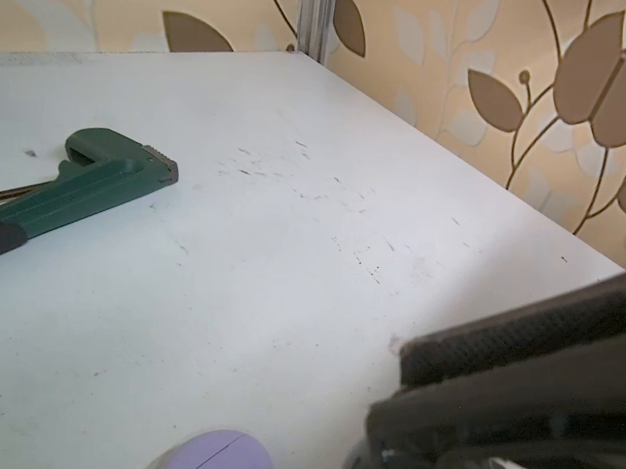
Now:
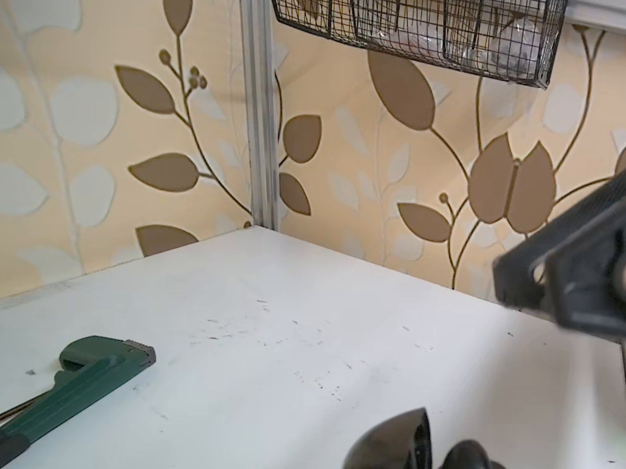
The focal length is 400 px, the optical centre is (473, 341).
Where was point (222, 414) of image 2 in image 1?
[249, 263]
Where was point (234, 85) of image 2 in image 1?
out of view
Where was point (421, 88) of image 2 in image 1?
out of view
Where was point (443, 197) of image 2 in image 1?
[523, 76]
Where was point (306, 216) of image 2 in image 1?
[358, 56]
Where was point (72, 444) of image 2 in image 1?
[77, 252]
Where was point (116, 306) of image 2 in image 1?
[135, 102]
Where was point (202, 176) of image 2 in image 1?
out of view
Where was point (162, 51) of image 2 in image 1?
out of view
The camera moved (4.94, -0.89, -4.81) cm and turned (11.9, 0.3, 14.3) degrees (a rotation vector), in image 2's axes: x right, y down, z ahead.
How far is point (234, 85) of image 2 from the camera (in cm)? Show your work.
In image 1: out of view, so can't triangulate
Depth by eye ≈ 67.0 cm
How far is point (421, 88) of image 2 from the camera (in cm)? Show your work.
In image 1: out of view, so can't triangulate
Depth by eye ≈ 65.3 cm
